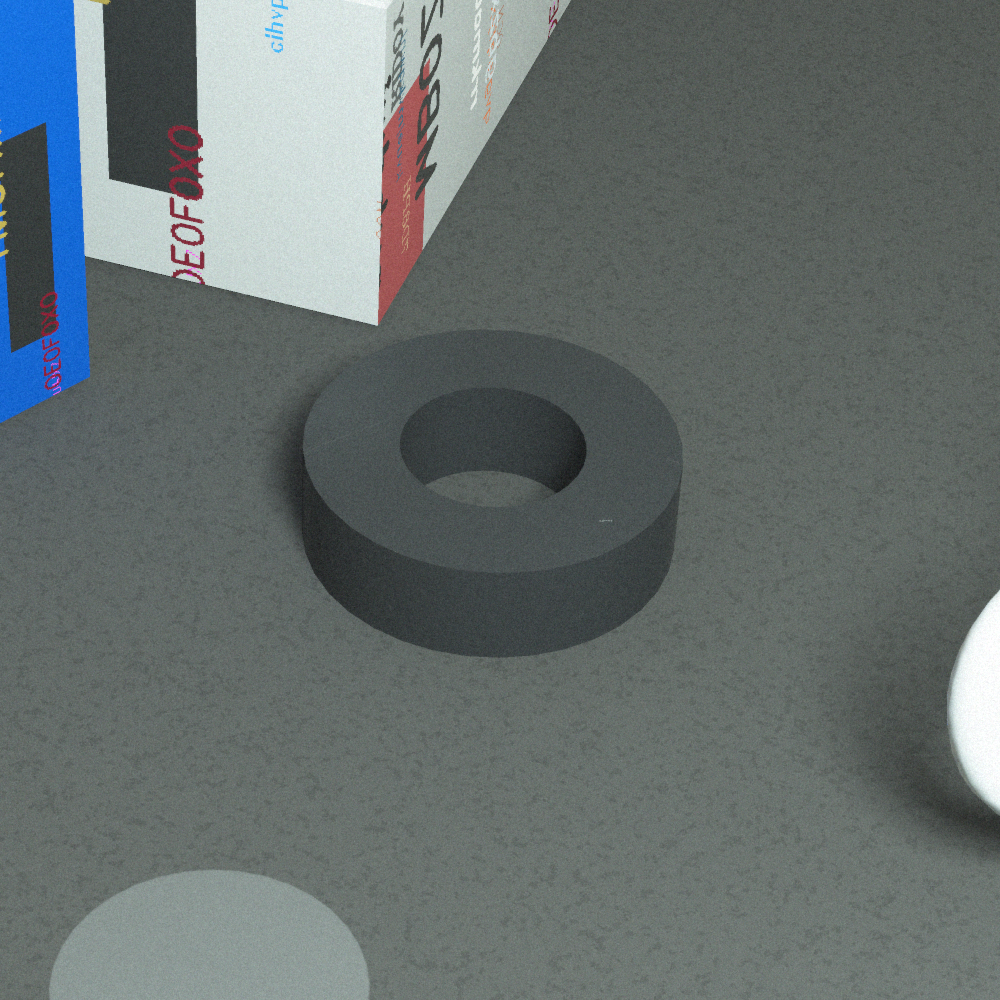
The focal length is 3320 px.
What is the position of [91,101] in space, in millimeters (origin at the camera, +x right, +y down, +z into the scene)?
(-75, -73, 609)

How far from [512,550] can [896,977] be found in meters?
0.096

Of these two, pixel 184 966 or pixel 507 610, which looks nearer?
pixel 184 966

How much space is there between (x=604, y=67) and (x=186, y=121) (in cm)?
12.0

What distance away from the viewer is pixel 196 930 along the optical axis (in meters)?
0.317

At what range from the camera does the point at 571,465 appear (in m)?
0.580

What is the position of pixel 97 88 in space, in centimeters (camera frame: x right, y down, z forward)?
(-7.4, -7.5, 60.7)

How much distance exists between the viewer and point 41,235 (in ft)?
1.893

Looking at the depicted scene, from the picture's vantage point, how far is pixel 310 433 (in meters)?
0.568

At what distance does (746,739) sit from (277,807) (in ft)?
0.256

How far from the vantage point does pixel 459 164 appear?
651mm

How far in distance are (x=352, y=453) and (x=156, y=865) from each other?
0.085m

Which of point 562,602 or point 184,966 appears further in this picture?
point 562,602

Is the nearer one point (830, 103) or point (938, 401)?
point (938, 401)

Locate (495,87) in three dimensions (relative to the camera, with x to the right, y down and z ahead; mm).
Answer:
(-1, -83, 665)

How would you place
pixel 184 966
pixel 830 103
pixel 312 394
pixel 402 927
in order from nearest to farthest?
pixel 184 966 → pixel 402 927 → pixel 312 394 → pixel 830 103

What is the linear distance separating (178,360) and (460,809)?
0.407 ft

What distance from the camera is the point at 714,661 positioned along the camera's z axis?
55.7 cm

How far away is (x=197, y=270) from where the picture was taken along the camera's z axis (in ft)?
2.056

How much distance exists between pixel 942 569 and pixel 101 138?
174 mm

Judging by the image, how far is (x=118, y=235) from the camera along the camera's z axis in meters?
0.627

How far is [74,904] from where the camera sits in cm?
50.9

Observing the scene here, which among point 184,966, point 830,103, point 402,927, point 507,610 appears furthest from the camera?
point 830,103
